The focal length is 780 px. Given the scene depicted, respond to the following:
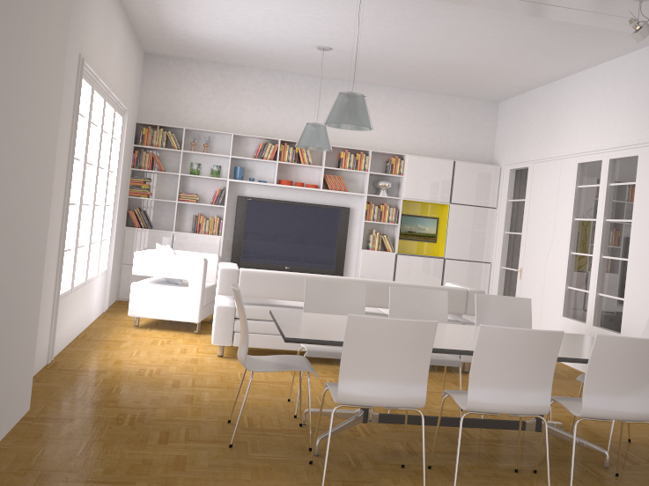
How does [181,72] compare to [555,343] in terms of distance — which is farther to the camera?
[181,72]

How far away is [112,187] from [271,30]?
2.71 m

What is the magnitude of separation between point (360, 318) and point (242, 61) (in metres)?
7.78

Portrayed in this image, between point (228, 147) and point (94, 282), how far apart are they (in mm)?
3430

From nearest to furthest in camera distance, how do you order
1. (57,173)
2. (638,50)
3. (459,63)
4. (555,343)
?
(555,343) → (57,173) → (638,50) → (459,63)

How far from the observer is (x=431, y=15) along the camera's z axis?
298 inches

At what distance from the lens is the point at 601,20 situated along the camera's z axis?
649 cm

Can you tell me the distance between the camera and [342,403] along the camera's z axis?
406 centimetres

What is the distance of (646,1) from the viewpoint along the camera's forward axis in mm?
5849

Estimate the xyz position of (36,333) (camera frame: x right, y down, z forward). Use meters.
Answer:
(-1.81, 0.57, 5.05)

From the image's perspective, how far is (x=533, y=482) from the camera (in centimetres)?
448

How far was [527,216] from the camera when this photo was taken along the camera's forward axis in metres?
10.5

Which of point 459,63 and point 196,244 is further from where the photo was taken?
point 196,244

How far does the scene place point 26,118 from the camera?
4212 millimetres

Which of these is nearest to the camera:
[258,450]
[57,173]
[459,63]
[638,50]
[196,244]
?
[258,450]

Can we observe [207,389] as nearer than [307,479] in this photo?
No

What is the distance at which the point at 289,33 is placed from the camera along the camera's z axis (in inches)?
355

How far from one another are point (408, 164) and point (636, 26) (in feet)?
19.3

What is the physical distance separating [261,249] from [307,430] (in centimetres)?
640

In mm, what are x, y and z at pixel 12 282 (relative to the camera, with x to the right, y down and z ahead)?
(-1667, 208, 4301)

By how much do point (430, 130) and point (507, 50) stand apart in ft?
10.8

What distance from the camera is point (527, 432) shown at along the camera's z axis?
5629 mm

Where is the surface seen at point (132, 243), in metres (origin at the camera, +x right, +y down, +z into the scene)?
(-2.64, 0.00, 10.97)
